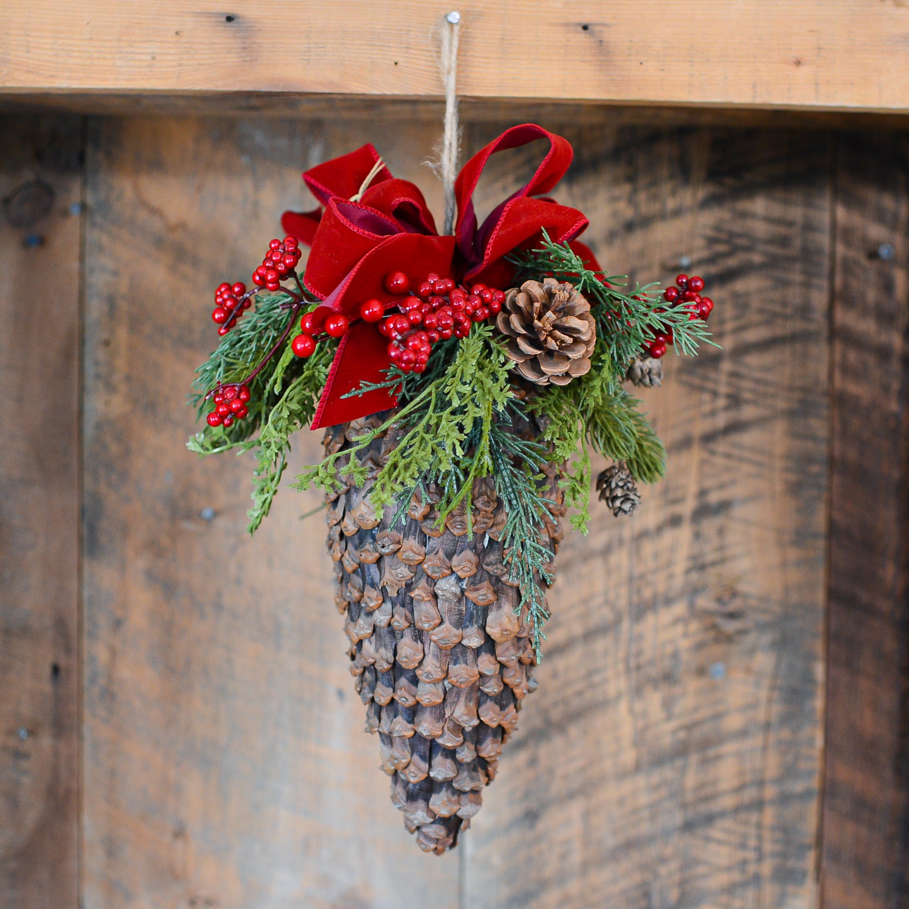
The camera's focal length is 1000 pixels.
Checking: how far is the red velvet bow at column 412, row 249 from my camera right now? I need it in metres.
The camera is 0.509 metres from the red velvet bow at column 412, row 249.
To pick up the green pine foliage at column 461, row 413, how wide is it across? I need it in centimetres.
About 28.5 centimetres.
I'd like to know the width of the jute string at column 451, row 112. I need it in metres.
I'd say 0.007 metres.
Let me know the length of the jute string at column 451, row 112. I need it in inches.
About 5.2 inches, I think.
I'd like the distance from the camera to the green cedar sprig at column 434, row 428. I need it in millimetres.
About 527 millimetres.
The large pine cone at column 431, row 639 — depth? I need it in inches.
The large pine cone at column 431, row 639 sits about 21.5 inches away.
